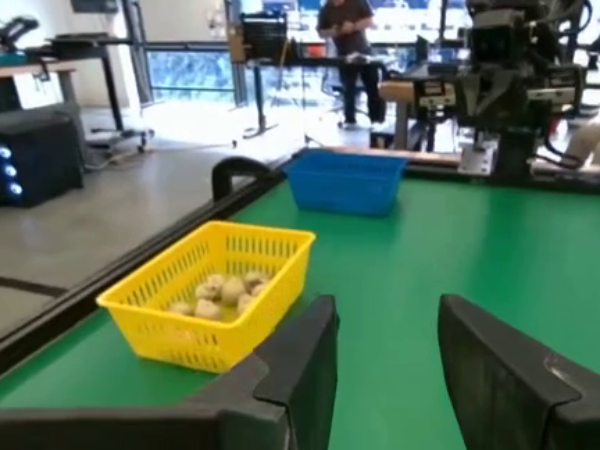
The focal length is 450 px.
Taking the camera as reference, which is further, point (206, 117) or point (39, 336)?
point (206, 117)

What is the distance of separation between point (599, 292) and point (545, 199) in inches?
10.14

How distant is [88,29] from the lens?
4016 mm

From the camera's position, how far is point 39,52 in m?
3.398

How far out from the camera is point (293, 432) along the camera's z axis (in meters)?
0.061

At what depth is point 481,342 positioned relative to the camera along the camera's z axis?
7.5 centimetres

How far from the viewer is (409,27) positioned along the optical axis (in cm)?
363.8

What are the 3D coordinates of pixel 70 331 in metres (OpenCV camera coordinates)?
(-0.195, 0.091, 0.401)

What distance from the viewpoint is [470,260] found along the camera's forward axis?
18.62 inches

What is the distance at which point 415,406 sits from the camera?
294 mm

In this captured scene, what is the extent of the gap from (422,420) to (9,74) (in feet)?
11.042

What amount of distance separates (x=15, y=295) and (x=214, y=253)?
6.384ft

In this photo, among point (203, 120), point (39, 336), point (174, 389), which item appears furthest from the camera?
point (203, 120)

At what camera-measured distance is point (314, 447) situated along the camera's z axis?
0.076 metres

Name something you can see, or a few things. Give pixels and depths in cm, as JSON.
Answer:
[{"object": "trinkets", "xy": [220, 290], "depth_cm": 41.3}]

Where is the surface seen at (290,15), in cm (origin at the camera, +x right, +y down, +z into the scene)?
(-6.6, -178.9, 392.1)

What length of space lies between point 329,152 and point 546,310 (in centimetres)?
40.5

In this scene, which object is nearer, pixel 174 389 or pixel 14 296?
pixel 174 389
